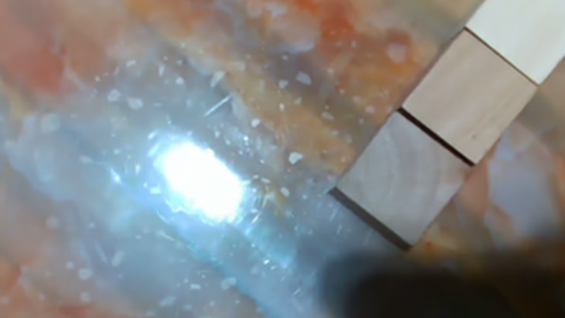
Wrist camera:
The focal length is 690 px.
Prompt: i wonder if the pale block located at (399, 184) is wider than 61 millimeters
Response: no

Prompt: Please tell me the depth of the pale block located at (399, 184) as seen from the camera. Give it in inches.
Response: 8.1 inches

